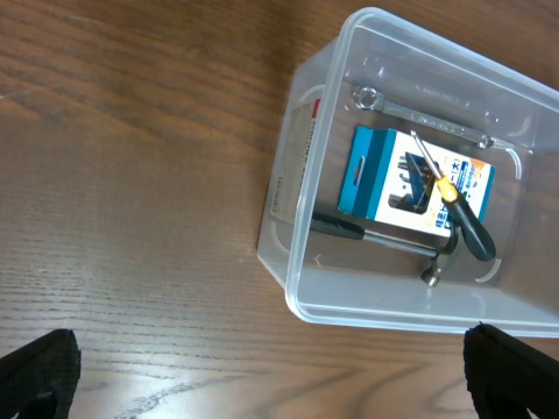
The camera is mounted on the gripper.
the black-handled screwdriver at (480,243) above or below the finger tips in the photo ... above
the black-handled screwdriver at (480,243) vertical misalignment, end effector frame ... down 11 cm
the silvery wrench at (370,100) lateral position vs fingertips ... right 7 cm
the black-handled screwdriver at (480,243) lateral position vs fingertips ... right 18 cm
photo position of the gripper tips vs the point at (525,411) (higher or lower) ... higher
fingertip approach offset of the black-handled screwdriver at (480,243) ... 22 cm
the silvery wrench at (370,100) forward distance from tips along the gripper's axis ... 27 cm
